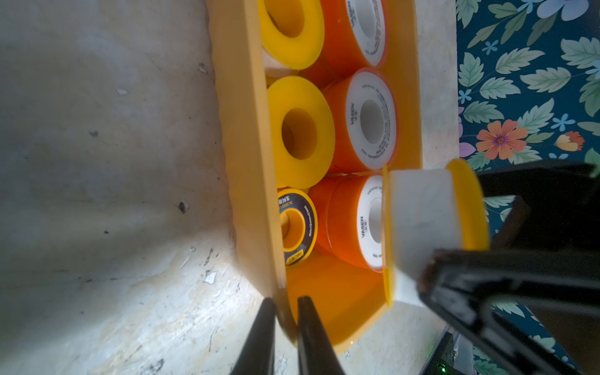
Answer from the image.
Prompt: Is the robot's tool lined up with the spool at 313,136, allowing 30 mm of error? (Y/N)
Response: N.

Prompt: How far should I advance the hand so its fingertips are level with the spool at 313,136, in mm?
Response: 61 mm.

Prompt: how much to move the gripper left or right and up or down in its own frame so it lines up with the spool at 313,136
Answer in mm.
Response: Right 13 mm / up 58 mm.

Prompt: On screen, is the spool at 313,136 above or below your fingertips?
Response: Above.

